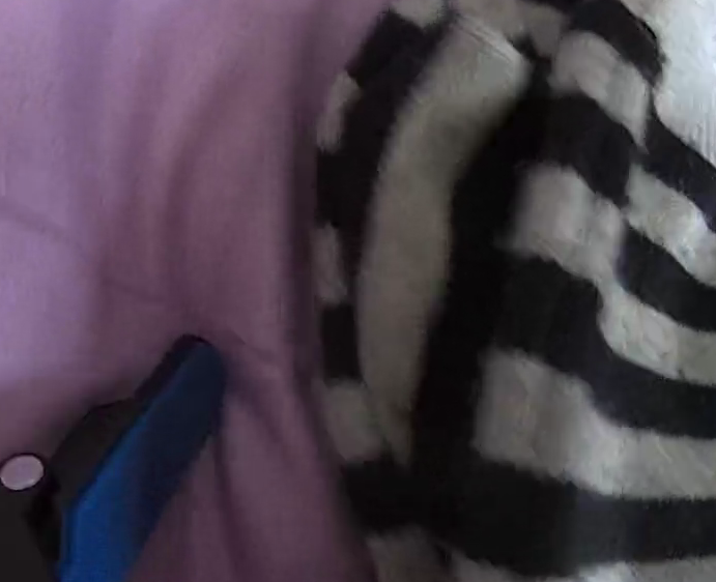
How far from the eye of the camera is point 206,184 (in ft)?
0.329

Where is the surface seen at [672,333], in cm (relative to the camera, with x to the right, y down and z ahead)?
(7.3, 1.3, 13.8)

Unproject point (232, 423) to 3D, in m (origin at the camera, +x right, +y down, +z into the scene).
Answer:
(-0.021, 0.022, 0.103)

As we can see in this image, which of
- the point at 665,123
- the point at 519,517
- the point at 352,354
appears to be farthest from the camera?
the point at 665,123

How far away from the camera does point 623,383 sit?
128mm

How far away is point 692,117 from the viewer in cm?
15.3

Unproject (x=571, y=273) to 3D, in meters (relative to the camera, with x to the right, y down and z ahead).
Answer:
(0.031, -0.002, 0.090)

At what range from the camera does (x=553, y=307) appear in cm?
8.9

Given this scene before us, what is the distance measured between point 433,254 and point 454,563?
0.160 feet

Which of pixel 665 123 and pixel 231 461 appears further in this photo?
pixel 665 123

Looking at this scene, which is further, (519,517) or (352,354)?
(352,354)

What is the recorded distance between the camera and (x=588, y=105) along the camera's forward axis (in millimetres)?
97

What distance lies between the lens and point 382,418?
4.07 inches

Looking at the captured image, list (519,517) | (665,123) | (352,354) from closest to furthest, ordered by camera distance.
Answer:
(519,517) < (352,354) < (665,123)

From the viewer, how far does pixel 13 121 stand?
0.086 meters

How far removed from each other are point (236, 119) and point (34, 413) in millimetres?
58

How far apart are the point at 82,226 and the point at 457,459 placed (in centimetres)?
6.5

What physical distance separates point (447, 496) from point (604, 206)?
2.02 inches

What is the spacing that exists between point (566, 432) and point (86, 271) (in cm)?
7.4

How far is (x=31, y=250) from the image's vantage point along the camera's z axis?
87mm

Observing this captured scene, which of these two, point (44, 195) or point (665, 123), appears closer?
point (44, 195)

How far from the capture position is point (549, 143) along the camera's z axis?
0.314 feet
